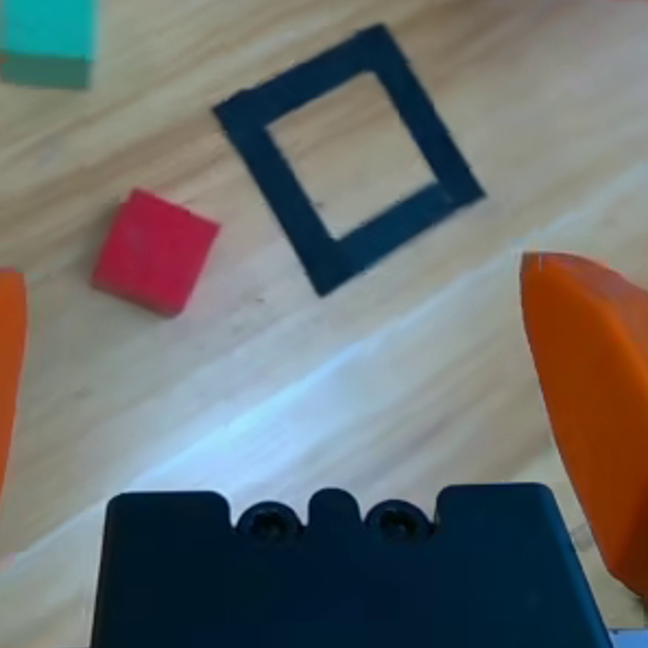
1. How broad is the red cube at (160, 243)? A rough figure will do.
Roughly 4 centimeters
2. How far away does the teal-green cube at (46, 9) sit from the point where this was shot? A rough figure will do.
Roughly 36 centimeters
